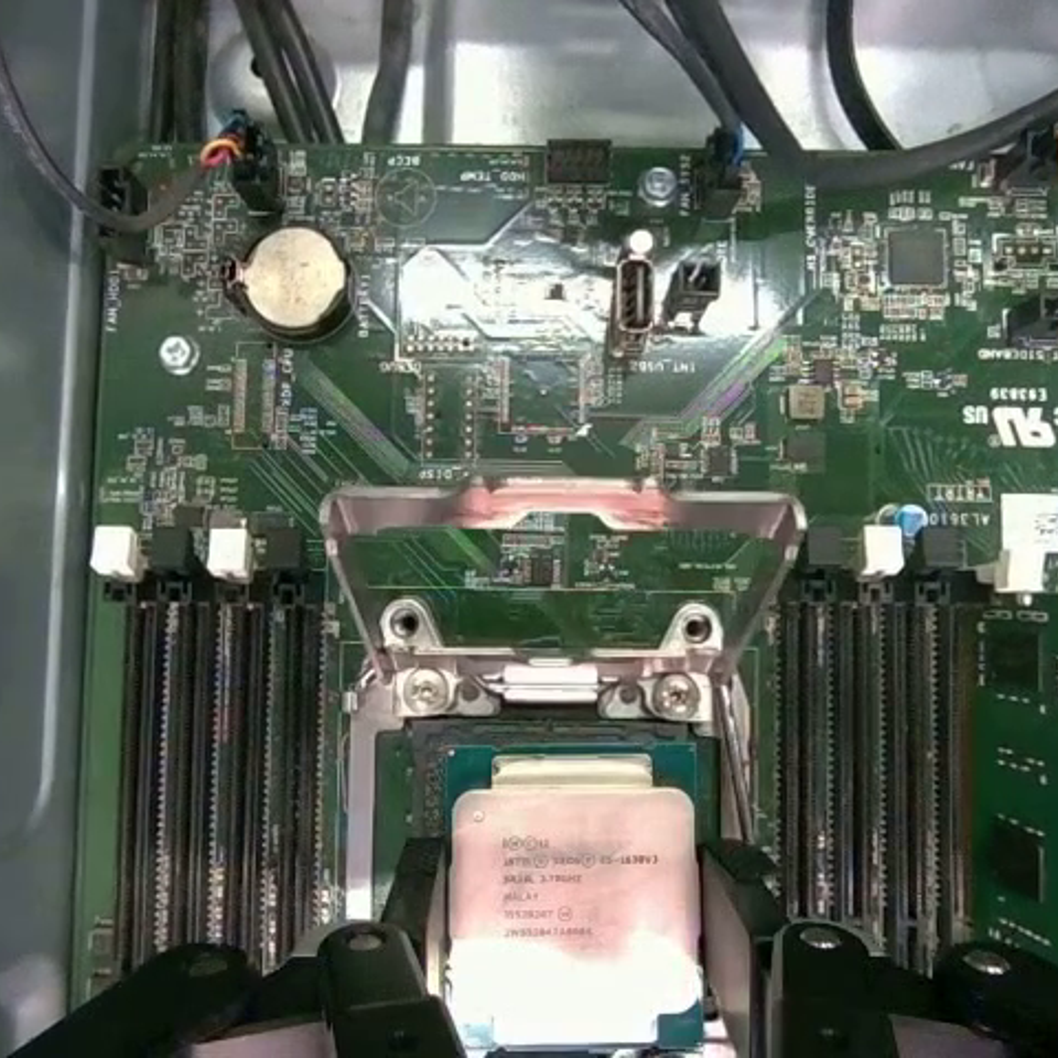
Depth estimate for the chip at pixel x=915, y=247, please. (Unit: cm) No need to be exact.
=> Close to 17 centimetres.
